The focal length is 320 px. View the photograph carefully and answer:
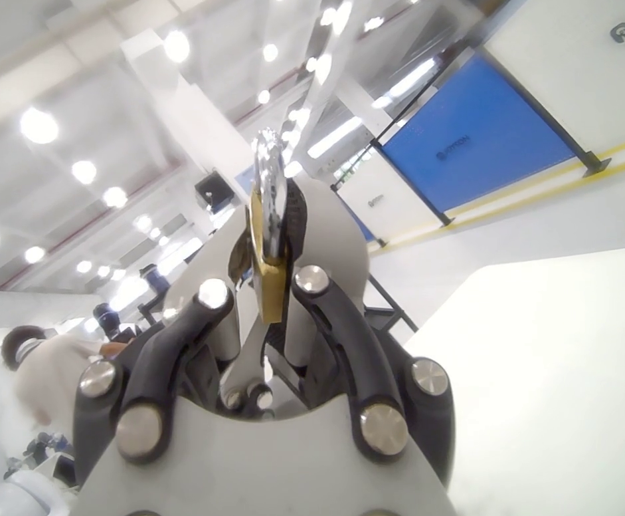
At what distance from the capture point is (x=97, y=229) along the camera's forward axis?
4.320 metres

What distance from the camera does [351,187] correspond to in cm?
398.1

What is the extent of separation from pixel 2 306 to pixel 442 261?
5.422 meters

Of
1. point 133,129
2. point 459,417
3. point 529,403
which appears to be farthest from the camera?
point 133,129

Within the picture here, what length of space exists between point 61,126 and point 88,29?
106.8cm

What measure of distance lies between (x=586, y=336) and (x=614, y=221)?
1.612 m

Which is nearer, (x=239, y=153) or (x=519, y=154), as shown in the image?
(x=519, y=154)

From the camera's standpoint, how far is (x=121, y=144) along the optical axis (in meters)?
3.363

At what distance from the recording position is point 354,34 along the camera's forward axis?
12.946 ft

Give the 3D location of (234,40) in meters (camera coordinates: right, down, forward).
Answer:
(-0.825, -2.341, 3.087)

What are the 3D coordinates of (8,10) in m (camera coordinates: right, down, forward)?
(-2.130, -1.715, 1.686)

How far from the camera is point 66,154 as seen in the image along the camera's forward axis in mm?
2913

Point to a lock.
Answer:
(268,247)

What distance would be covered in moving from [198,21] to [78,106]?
54.44 inches

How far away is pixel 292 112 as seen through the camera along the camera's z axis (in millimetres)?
5227

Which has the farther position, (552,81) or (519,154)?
(519,154)

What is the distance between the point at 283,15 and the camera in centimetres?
324.9

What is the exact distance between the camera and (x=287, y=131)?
5475 millimetres
